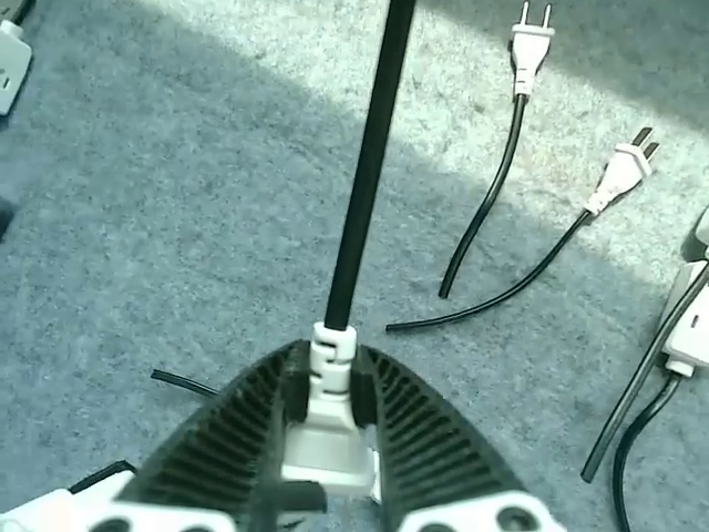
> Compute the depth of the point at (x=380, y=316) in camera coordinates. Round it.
It's about 28 centimeters away.
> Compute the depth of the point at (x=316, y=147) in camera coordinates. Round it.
It's about 30 centimeters away.
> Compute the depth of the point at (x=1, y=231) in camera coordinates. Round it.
It's about 31 centimeters away.
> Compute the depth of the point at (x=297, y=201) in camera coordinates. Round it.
It's about 29 centimeters away.
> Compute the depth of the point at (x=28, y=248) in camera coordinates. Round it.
It's about 31 centimeters away.
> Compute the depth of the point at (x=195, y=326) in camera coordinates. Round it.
It's about 29 centimeters away.
